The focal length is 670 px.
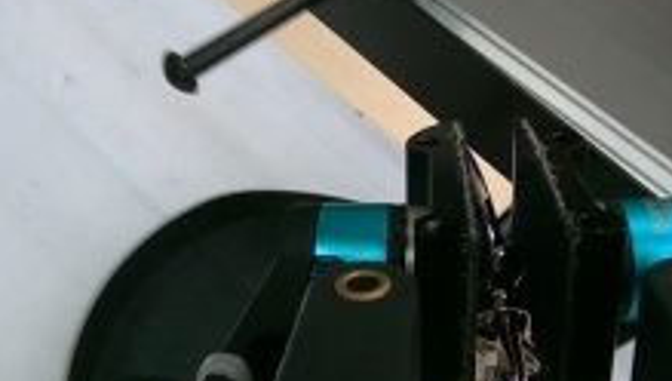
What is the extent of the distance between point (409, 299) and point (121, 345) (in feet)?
0.809

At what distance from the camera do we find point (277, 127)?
34.1 cm

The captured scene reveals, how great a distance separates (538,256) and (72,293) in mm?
257

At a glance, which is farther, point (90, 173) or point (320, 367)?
point (90, 173)

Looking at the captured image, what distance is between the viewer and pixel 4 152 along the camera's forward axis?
335mm

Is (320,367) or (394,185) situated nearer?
(320,367)

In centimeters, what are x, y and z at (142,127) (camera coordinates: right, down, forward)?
(-9.4, -3.2, 34.2)

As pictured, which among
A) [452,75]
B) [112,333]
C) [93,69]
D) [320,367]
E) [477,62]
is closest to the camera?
[320,367]

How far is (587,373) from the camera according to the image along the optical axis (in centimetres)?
8.1

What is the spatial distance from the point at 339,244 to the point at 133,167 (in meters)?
0.266

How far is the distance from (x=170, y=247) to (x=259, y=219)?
0.039m

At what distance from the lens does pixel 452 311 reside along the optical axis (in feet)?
0.263

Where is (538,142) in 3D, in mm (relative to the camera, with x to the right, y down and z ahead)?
(30, -7, 94)

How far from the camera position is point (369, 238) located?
0.274 ft

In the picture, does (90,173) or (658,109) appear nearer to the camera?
(90,173)

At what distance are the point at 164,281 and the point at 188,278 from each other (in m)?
0.010

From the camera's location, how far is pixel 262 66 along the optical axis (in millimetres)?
360

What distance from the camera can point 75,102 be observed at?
1.143 feet

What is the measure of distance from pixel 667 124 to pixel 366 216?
1239 millimetres

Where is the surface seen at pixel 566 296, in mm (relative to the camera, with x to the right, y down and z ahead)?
(28, 13, 79)

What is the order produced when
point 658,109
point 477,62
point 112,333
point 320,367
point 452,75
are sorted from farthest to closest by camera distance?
point 658,109
point 112,333
point 452,75
point 477,62
point 320,367

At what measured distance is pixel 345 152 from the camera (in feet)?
1.095

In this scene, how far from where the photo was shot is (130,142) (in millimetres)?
338
